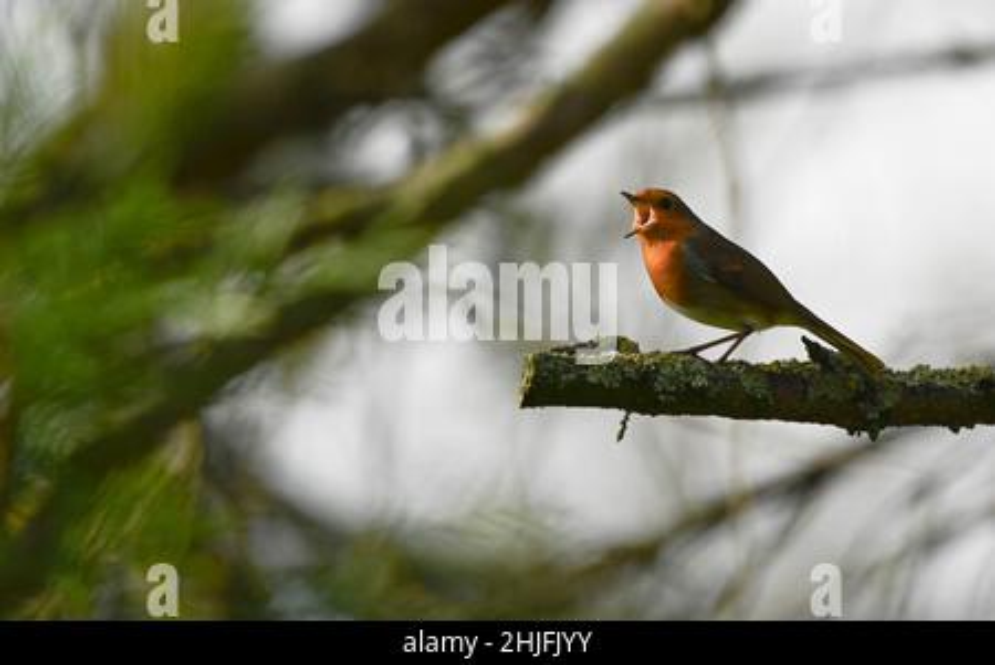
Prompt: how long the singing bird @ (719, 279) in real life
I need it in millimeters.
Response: Judging from the image, the singing bird @ (719, 279) is about 135 mm long.

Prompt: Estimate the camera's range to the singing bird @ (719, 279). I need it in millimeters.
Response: The camera is separated from the singing bird @ (719, 279) by 1144 mm.

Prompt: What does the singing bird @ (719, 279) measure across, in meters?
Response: The real-world width of the singing bird @ (719, 279) is close to 0.051 m.

